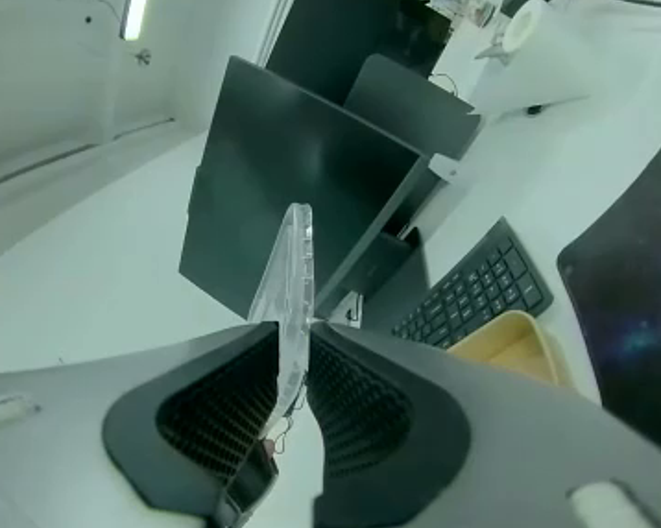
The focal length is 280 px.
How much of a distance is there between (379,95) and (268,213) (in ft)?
0.889

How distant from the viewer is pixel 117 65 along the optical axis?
1713 mm

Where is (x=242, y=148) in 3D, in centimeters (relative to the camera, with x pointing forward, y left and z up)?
(37.2, 12.9, 16.7)

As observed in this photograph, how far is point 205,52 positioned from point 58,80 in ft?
5.201

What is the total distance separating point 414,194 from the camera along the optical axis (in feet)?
1.732

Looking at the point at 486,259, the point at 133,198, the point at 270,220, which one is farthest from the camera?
the point at 133,198

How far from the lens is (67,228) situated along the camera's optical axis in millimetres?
1532

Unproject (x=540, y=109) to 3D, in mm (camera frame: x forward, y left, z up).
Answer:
(298, -293, 188)

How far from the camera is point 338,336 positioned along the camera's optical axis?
104 mm

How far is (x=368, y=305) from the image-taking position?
0.601 metres

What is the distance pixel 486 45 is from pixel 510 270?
0.544 metres

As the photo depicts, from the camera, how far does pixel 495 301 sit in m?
0.276

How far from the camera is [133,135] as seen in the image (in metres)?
2.466

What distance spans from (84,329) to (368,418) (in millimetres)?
1861

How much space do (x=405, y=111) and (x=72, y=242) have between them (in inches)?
86.76

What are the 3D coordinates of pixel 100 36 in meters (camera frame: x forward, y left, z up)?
(1.410, 2.018, 1.878)

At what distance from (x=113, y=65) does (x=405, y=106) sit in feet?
9.526

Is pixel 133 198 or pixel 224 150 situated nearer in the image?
pixel 224 150

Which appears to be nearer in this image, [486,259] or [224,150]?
[486,259]

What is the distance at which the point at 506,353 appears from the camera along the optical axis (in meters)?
0.248

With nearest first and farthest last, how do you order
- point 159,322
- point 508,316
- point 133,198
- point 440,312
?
point 508,316 → point 440,312 → point 159,322 → point 133,198

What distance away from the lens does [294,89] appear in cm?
30.2

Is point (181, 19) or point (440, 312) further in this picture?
point (181, 19)
